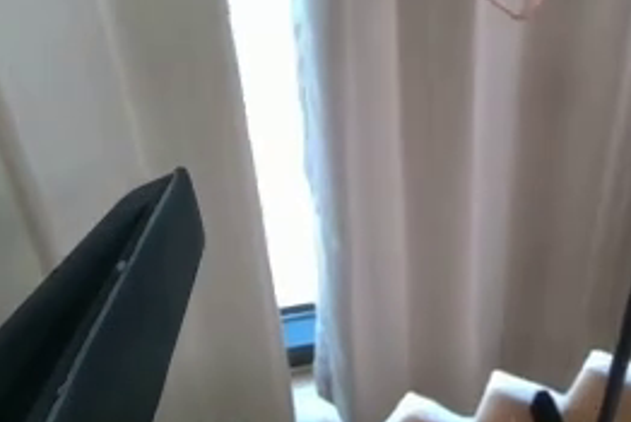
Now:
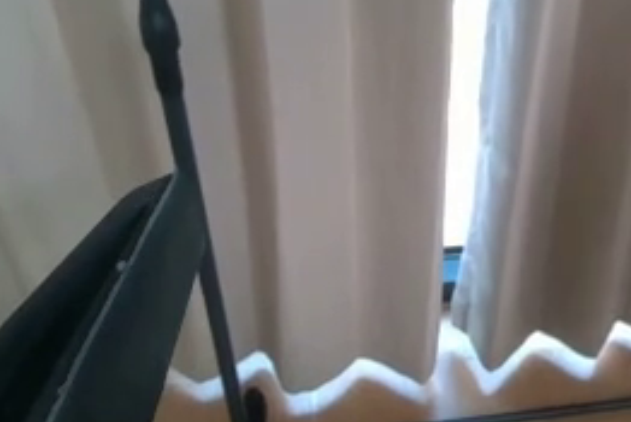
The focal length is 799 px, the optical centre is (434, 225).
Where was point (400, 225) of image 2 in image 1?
[229, 296]
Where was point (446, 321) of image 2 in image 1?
[306, 390]
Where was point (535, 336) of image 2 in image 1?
[408, 397]
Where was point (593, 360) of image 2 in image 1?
[472, 418]
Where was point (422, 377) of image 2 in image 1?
out of view
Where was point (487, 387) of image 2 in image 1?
out of view
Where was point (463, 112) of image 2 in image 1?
[288, 178]
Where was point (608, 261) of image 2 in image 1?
[470, 322]
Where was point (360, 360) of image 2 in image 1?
out of view
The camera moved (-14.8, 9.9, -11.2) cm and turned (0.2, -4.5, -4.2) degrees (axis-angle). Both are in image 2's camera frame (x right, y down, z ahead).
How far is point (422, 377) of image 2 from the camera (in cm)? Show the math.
In image 1: out of view, so can't triangulate
Depth ≈ 147.2 cm
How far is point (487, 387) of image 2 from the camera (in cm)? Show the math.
In image 1: out of view, so can't triangulate
Depth ≈ 148.2 cm
